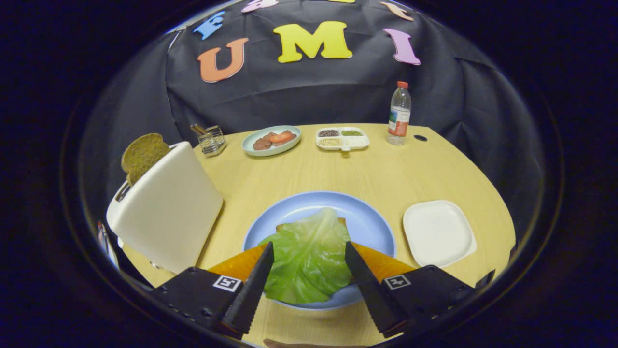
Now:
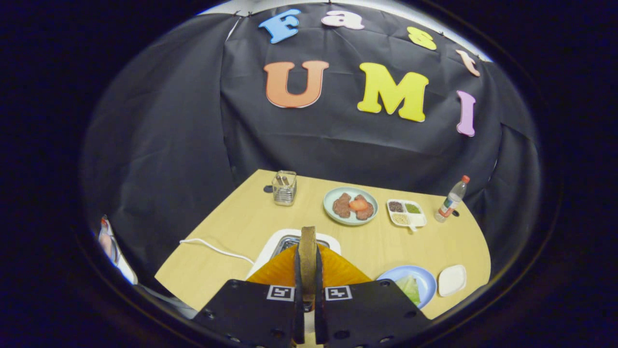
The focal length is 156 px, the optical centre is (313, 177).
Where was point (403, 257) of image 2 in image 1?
[330, 182]
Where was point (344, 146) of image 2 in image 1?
[273, 96]
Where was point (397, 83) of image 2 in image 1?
[312, 32]
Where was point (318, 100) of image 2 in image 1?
[243, 66]
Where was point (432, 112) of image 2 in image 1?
[359, 48]
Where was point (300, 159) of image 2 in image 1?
[238, 120]
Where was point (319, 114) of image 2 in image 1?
[247, 77]
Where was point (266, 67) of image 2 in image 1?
[199, 58]
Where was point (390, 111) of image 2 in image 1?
[311, 55]
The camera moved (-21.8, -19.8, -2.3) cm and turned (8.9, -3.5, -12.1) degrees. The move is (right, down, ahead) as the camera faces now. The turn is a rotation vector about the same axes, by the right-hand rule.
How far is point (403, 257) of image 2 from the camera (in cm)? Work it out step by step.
Same point in image 1: (330, 182)
Lens distortion: too large to triangulate
Estimated depth ≈ 33.5 cm
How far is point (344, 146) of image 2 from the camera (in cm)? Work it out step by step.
Same point in image 1: (273, 96)
Lens distortion: too large to triangulate
Estimated depth ≈ 74.2 cm
